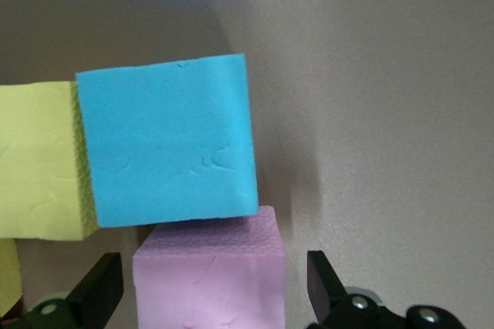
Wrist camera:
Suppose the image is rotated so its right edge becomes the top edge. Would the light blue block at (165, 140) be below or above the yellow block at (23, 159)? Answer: Above
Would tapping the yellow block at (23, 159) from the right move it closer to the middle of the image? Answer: No
